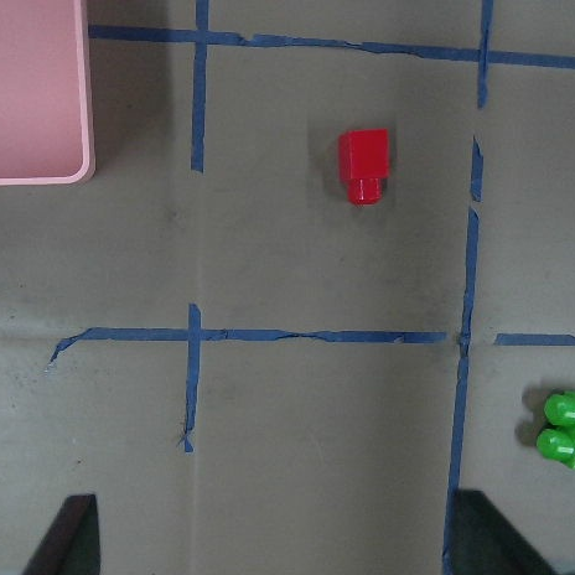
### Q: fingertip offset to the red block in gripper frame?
3.7 inches right, then 5.1 inches up, then 12.0 inches forward

